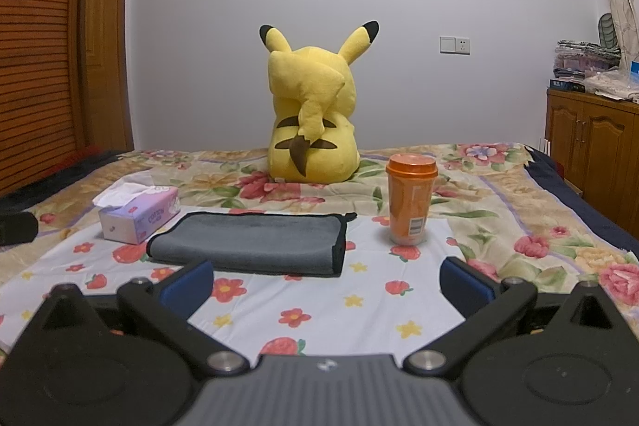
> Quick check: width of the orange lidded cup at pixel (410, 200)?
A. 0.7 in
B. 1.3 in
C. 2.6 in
C
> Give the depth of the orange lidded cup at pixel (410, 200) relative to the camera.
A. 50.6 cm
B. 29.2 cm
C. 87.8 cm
A
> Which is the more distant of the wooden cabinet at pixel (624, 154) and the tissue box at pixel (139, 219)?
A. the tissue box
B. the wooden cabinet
B
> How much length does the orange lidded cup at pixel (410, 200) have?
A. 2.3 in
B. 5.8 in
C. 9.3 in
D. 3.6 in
B
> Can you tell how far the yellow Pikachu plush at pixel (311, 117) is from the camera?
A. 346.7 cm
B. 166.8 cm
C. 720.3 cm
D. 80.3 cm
D
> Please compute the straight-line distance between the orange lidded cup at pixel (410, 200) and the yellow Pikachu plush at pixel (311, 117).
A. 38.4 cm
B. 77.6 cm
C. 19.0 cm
A
